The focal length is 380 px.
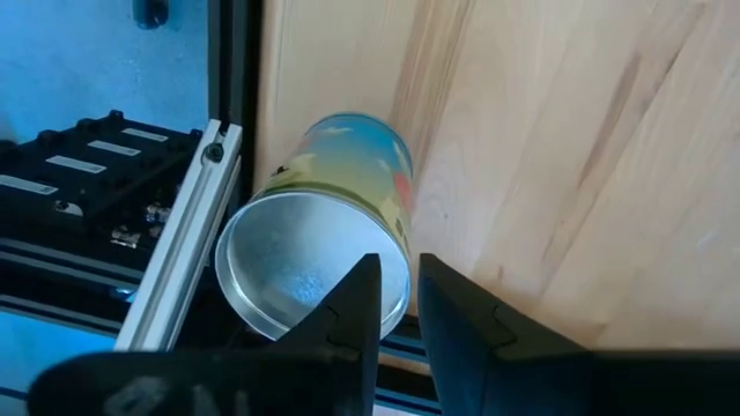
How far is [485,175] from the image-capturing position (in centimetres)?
20.2

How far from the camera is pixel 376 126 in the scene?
18.7 centimetres

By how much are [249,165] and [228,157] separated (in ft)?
0.063

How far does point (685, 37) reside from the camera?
0.161 metres

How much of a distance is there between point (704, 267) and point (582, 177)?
0.299 ft

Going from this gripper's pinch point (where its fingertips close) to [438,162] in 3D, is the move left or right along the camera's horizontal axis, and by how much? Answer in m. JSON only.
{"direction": "right", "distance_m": 0.026}

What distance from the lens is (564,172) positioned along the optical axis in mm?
195

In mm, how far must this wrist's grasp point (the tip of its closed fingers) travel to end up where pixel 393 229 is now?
15

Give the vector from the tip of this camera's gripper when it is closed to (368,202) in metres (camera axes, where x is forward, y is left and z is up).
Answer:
(0.008, 0.011, 0.020)

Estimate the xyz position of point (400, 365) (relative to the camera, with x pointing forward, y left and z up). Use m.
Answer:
(0.258, -0.020, -0.109)

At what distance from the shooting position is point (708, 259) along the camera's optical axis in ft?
0.673

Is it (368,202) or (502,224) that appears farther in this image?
(502,224)

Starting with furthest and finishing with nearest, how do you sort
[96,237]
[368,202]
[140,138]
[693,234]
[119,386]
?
1. [140,138]
2. [96,237]
3. [693,234]
4. [368,202]
5. [119,386]

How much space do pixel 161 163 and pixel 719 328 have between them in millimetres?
419

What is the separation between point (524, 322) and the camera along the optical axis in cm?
6.8

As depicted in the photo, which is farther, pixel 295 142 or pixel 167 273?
pixel 295 142

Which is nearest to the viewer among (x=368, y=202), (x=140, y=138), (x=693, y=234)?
(x=368, y=202)

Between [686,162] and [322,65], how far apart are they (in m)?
0.186

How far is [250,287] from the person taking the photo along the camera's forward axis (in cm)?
13.4

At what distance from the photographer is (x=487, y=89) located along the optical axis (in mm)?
183

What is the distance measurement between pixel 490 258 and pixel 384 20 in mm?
144

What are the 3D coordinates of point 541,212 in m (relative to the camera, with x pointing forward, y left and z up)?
(0.207, -0.094, -0.003)

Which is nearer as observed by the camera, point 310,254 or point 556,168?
point 310,254

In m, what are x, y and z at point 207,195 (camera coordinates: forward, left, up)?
(0.199, 0.086, 0.005)

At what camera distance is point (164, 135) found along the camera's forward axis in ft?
1.224

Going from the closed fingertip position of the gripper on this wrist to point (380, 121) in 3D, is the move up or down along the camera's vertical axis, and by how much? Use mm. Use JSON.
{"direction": "up", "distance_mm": 62}

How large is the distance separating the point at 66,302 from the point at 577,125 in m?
0.351
